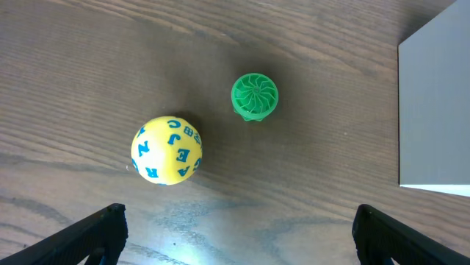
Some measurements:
Input: Drawing a vertical line through the yellow ball seen at (167,143), how many of the green toy seen at (255,96) and the yellow ball seen at (167,143) lie strictly to its left in the picture: none or one?
Output: None
Input: If the yellow ball seen at (167,143) rolls and bumps the green toy seen at (255,96), does the green toy seen at (255,96) get pushed left or right as the camera sees it?
Output: Right
Input: If you slide a card upward over the picture from the bottom, which of the green toy seen at (255,96) or the yellow ball seen at (167,143) disappears later?
Output: The green toy
